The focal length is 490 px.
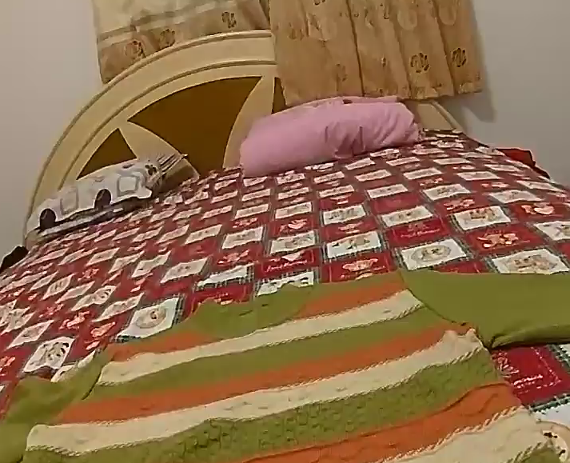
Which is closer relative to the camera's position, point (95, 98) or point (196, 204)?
point (196, 204)

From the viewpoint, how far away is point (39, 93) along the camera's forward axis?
1.960 meters

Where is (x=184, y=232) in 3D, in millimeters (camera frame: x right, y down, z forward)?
(-220, -4, 1064)

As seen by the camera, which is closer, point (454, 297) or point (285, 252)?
point (454, 297)

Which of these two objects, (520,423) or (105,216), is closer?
(520,423)

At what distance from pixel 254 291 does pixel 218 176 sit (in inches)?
46.82

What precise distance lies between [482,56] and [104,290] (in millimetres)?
1702

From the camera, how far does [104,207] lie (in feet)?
5.371

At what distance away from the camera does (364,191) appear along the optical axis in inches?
38.77

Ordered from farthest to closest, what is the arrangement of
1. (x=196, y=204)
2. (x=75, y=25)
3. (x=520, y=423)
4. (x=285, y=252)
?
(x=75, y=25), (x=196, y=204), (x=285, y=252), (x=520, y=423)

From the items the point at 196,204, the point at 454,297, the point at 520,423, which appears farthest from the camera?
the point at 196,204

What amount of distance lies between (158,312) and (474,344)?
41.9cm

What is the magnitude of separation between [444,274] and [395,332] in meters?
0.125

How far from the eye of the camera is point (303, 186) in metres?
1.204

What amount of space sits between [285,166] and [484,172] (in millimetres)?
633

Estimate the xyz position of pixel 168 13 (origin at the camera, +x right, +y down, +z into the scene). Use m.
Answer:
(-0.511, -0.903, 1.849)

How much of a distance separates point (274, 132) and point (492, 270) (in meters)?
1.079

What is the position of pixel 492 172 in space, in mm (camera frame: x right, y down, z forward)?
(426, -138, 975)

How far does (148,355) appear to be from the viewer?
1.679 feet

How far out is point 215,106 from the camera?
6.218 ft

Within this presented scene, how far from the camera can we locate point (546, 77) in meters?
1.835

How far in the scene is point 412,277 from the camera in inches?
20.55

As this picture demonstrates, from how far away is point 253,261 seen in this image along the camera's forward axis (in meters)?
0.749
